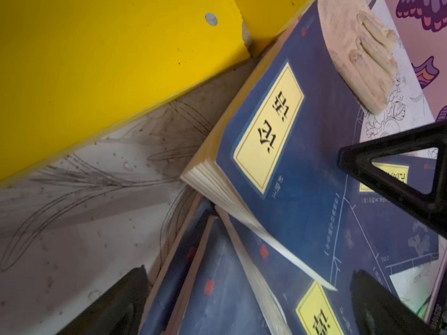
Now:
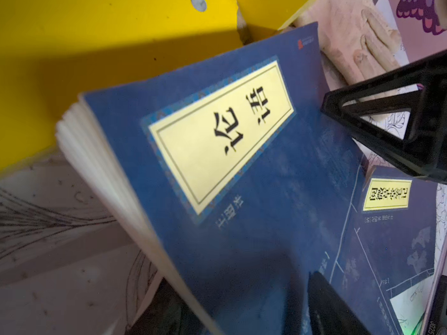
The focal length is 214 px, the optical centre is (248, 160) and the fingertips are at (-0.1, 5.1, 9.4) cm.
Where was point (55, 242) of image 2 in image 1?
[111, 196]
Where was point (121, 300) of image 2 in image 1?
[156, 243]
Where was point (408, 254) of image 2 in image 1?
[409, 236]
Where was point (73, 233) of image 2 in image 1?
[123, 191]
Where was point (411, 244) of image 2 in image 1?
[412, 227]
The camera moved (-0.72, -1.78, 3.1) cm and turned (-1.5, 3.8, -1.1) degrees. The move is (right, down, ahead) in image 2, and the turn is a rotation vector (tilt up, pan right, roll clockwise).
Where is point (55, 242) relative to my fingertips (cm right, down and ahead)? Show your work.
Same point in image 1: (111, 196)
Lens distortion: small
Corrected for the turn = (111, 196) rotated by (1.5, -3.8, 1.1) degrees = (90, 189)
Disparity in y = 189 - 242 = -53 px
Pixels from centre = 189 - 160 = 29 px
Depth = (focal length · move down - pixels from centre · move ahead) / disparity = (214 · (-1.78) - 29 · 3.1) / (-53) = (-380.92 - 89.9) / (-53) = -470.82 / (-53) = 8.9 cm
Right of the camera ≈ -8.0 cm
Down from the camera ≈ 3.2 cm
Offset = (right, down, depth) - fingertips = (-8.0, 3.2, 8.9) - (-0.1, 5.1, 9.4) = (-7.9, -1.9, -0.5) cm
Between the fingers? no
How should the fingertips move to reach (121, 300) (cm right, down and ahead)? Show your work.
Same point in image 1: (156, 243)
Lens distortion: small
Corrected for the turn = (156, 243) rotated by (1.5, -3.8, 1.1) degrees = (138, 237)
Disparity in y = 237 - 300 = -63 px
Pixels from centre = 237 - 160 = 77 px
Depth = (focal length · move down - pixels from centre · move ahead) / disparity = (214 · (-1.78) - 77 · 3.1) / (-63) = (-380.92 - 238.7) / (-63) = -619.62 / (-63) = 9.8 cm
Right of the camera ≈ -5.8 cm
Down from the camera ≈ 6.0 cm
Offset = (right, down, depth) - fingertips = (-5.8, 6.0, 9.8) - (-0.1, 5.1, 9.4) = (-5.7, 0.9, 0.4) cm
Between the fingers? no
